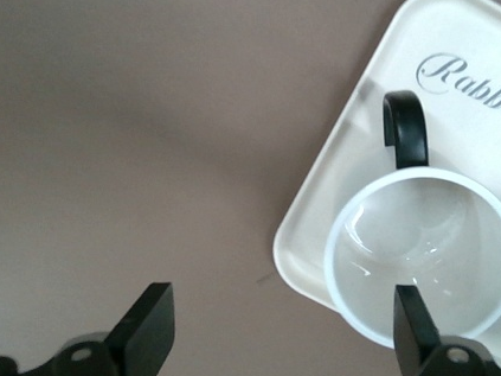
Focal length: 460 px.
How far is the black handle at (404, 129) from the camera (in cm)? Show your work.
Actual size ≈ 4.0 cm
Edge pixels: (400, 90), (408, 166)
Size in the image = √((408 − 400)² + (166 − 90)²) = 76 px
Distance from the camera = focal length × actual size / size in the image = 460 × 4.0 / 76 = 24.2 cm
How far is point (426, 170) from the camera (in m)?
0.215
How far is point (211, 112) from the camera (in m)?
0.303
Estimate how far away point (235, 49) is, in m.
0.294
